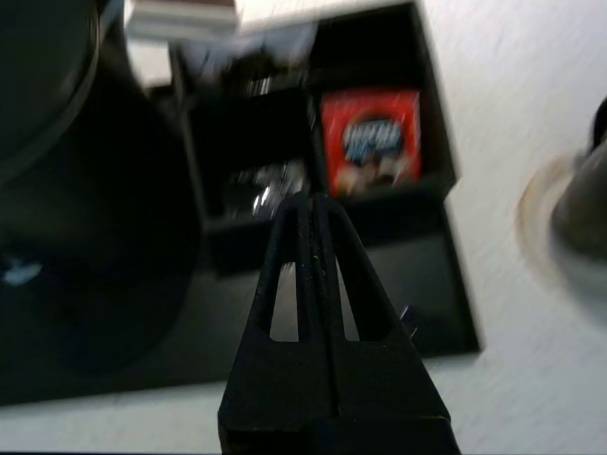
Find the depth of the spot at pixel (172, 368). 30 centimetres
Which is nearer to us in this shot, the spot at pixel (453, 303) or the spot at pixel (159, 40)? The spot at pixel (453, 303)
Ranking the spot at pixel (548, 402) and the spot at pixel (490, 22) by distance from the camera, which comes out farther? The spot at pixel (490, 22)
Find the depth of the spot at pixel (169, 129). 27 centimetres
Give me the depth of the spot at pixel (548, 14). 39 centimetres
